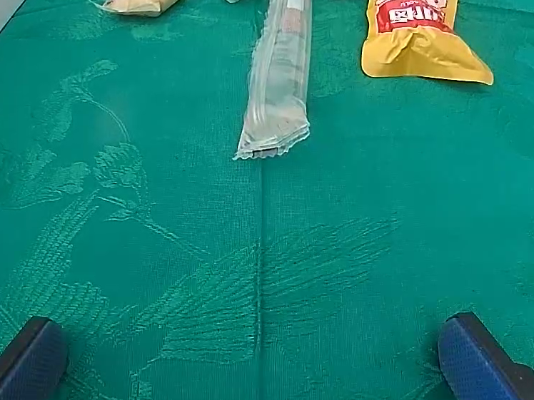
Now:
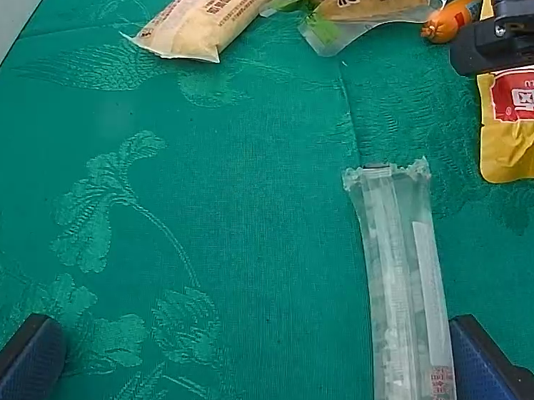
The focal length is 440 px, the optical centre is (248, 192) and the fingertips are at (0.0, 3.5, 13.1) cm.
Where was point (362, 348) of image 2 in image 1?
[250, 171]
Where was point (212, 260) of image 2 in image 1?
[142, 127]
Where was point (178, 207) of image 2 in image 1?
[122, 100]
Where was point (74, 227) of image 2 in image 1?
[46, 118]
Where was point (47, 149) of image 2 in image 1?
[31, 77]
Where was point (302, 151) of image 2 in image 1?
[217, 63]
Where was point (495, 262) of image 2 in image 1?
[372, 124]
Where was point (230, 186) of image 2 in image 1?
[162, 86]
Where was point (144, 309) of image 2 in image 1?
[89, 157]
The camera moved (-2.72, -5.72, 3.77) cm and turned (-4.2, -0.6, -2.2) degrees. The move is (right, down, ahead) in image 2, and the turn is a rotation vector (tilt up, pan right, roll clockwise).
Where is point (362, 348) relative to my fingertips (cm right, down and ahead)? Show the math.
Same point in image 1: (250, 171)
Lens distortion: large, but it has little effect on this depth
With the camera's turn undone = (250, 171) rotated by (4.2, 0.6, 2.2) degrees = (256, 139)
Disparity in y = 139 - 348 = -209 px
Pixels from centre = 139 - 192 = -53 px
Depth = (focal length * move down - pixels from centre * move ahead) / disparity = (440 * (-5.72) - (-53) * 3.77) / (-209) = (-2516.8 - (-199.81)) / (-209) = -2316.99 / (-209) = 11.1 cm
Right of the camera ≈ 3.1 cm
Down from the camera ≈ 4.2 cm
From the fingertips = (right, down, depth) - fingertips = (3.1, 4.2, 11.1) - (0.0, 3.5, 13.1) = (3.1, 0.7, -2.0) cm
Between the fingers? maybe
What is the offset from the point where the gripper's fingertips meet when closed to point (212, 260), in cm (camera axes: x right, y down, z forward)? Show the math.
Same point in image 1: (142, 127)
Lens distortion: small
With the camera's turn undone = (142, 127) rotated by (4.2, 0.6, 2.2) degrees = (149, 90)
Disparity in y = 90 - 260 = -170 px
Pixels from centre = 90 - 192 = -102 px
Depth = (focal length * move down - pixels from centre * move ahead) / disparity = (440 * (-5.72) - (-102) * 3.77) / (-170) = (-2516.8 - (-384.54)) / (-170) = -2132.26 / (-170) = 12.5 cm
Right of the camera = (x - centre x) * depth / focal length = (212 - 248) * 12.5 / 440 = -1.0 cm
Down from the camera = (y - centre y) * depth / focal length = (260 - 192) * 12.5 / 440 = 1.9 cm
From the fingertips = (right, down, depth) - fingertips = (-1.0, 1.9, 12.5) - (0.0, 3.5, 13.1) = (-1.0, -1.6, -0.6) cm
Between the fingers? maybe
